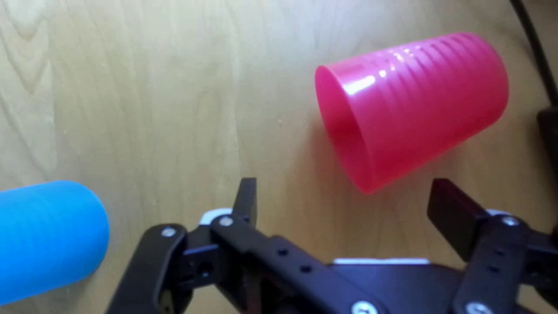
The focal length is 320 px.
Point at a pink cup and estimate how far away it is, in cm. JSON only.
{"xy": [411, 96], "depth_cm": 14.9}
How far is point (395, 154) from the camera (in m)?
0.15
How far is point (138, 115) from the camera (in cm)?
23.5
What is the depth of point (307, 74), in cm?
22.3
